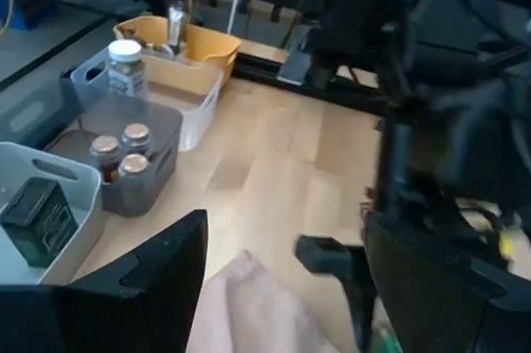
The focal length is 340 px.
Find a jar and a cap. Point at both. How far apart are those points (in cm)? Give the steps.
Jar: pixel (126, 77), depth: about 50.0 cm
Cap: pixel (124, 49), depth: about 48.9 cm
Gap across the image: about 3.8 cm
Depth gap = 50.0 - 48.9 = 1.1 cm
Total distance = sqrt(gap across the image^2 + depth gap^2) = sqrt(3.8^2 + 1.1^2) = 4.0 cm
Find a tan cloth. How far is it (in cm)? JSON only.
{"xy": [255, 320], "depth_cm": 34.9}
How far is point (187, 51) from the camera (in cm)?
65.2
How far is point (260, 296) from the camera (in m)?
0.37
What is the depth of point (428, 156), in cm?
22.7
